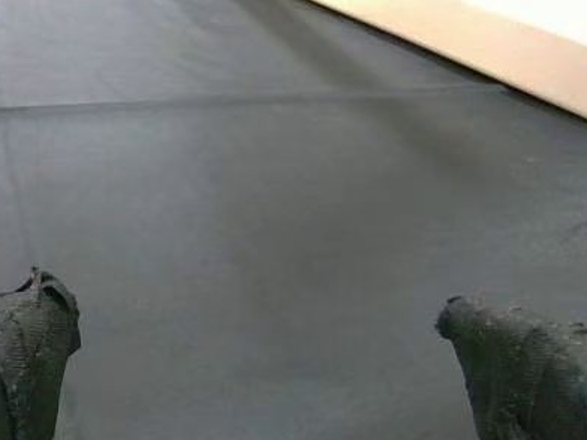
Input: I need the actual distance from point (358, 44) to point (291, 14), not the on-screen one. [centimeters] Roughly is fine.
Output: about 6 cm
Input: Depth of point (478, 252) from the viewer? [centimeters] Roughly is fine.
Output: about 22 cm
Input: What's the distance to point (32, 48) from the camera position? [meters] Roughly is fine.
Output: about 0.29 m
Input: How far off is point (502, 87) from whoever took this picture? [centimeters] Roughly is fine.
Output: about 38 cm
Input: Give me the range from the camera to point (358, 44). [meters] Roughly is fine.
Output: about 0.39 m
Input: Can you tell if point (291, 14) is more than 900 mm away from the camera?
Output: no
